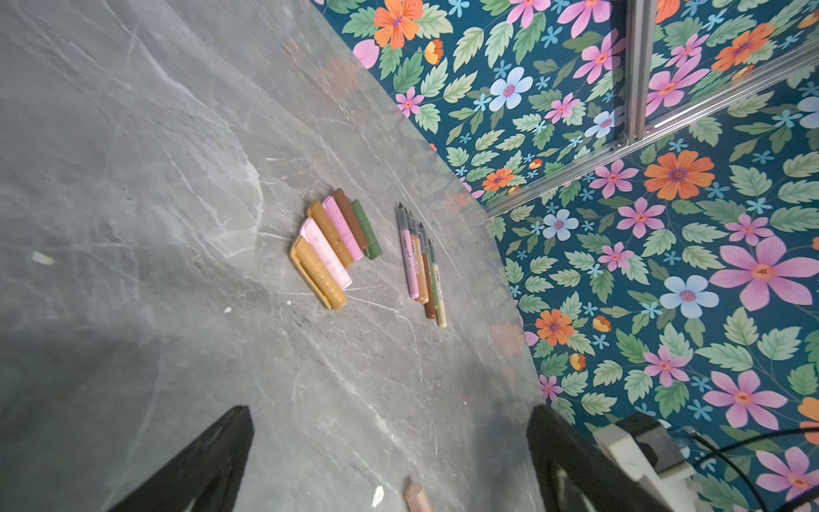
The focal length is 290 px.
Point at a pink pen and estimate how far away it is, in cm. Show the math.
Pixel: (410, 265)
Endpoints: (401, 203), (416, 299)
Apparent size = sqrt((416 - 401)**2 + (299 - 203)**2) = 97 px
Physical size ~ 12.0 cm
Distance from the camera = focal length * physical size / apparent size = 290 * 12.0 / 97 = 35.9 cm
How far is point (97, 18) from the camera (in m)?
0.15
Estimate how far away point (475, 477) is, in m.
0.30
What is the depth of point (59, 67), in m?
0.13
